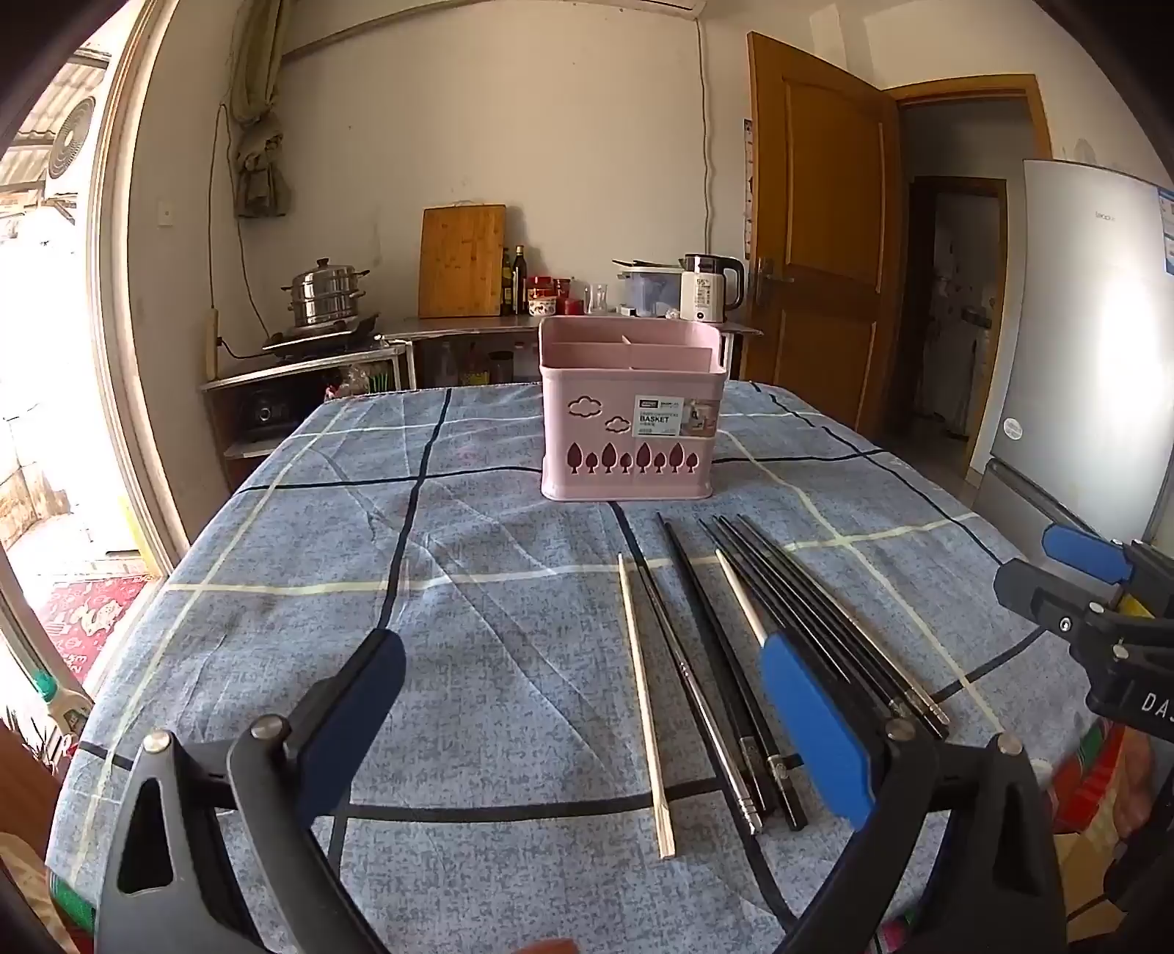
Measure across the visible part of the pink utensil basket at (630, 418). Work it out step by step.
Real size: about 13.8 cm
Edge pixels: (543, 409), (720, 407)
Apparent size = sqrt((720 - 543)^2 + (409 - 407)^2) = 177 px
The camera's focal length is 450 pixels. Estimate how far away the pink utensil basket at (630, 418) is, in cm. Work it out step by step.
Depth = focal length * real size / apparent size = 450 * 13.8 / 177 = 35.1 cm
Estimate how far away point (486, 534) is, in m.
0.31
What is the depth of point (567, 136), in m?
1.28
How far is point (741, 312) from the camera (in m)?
1.40
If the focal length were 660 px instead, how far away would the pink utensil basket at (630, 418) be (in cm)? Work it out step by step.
Depth = focal length * real size / apparent size = 660 * 13.8 / 177 = 51.5 cm
